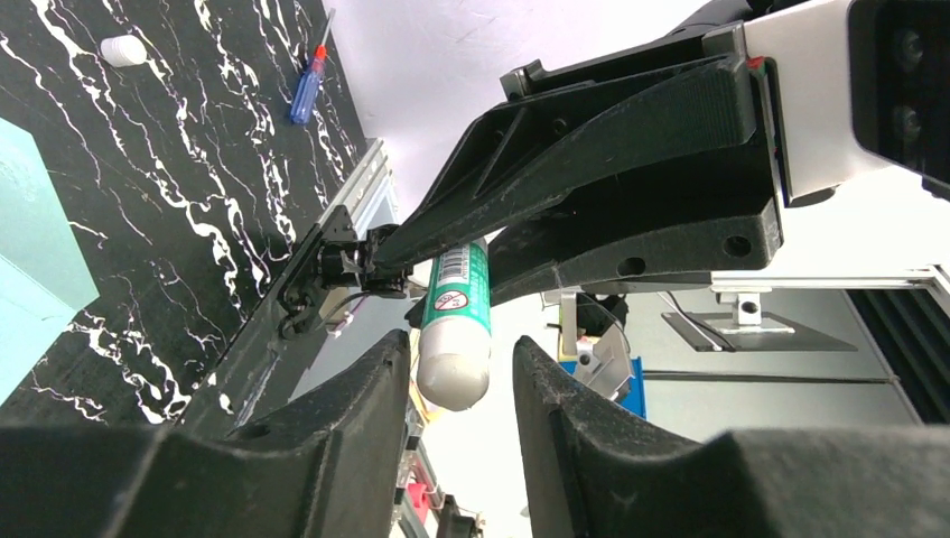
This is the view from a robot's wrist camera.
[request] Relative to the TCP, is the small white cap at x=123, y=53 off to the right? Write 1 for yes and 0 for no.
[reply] 0
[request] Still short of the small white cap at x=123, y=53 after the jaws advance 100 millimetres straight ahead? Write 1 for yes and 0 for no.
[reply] 1
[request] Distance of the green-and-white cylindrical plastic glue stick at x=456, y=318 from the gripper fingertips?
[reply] About 25 millimetres.
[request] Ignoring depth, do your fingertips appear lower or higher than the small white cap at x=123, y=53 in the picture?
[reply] Lower.
